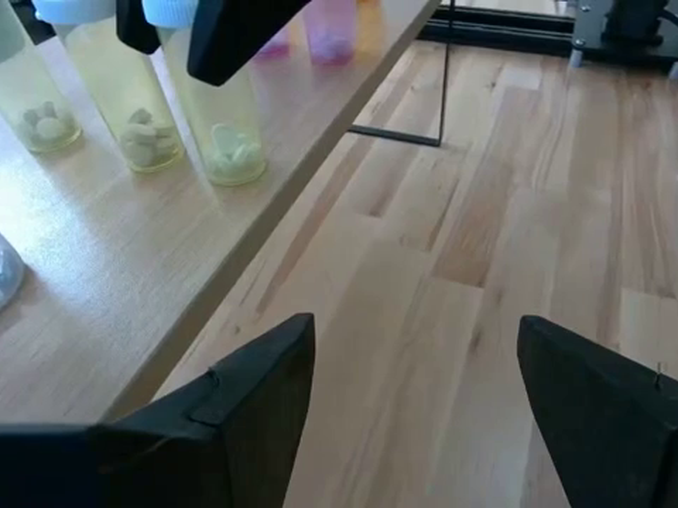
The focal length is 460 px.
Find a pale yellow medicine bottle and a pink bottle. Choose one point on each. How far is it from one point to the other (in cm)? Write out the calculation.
Pale yellow medicine bottle: pixel (219, 107), depth ~ 15.8 cm
Pink bottle: pixel (326, 44), depth ~ 22.8 cm
Gap in the image plane ~ 6.2 cm
Depth gap = 22.8 - 15.8 = 7.0 cm
Total distance = sqrt(gap in the image plane**2 + depth gap**2) = sqrt(6.2**2 + 7.0**2) = 9.4 cm
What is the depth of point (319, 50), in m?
0.231
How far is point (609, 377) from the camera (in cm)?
7.3
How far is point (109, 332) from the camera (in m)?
0.127
